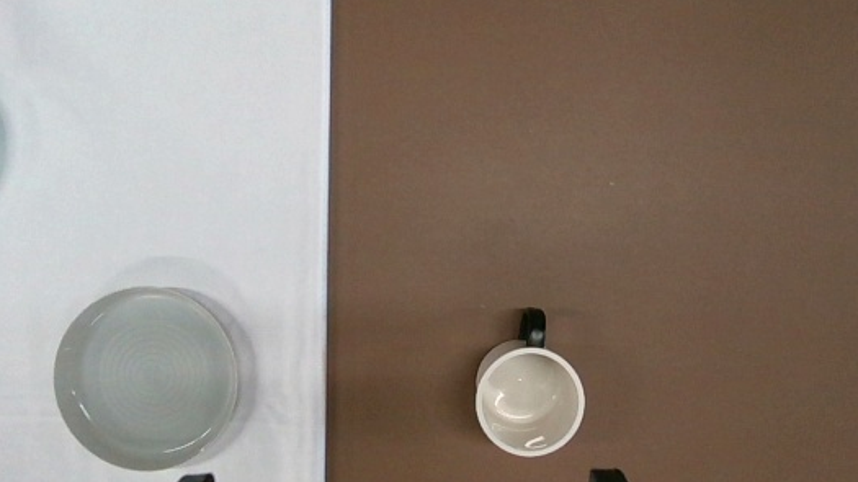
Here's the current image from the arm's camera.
Determine whether the gray plate at 147,378 is narrower than 16 inches. True or false?
True

How far off is the gray plate at 147,378 from the white mug at 530,397?
It's about 15.2 inches.

what depth is the white mug at 530,397 at
Looks like 24.8 inches.

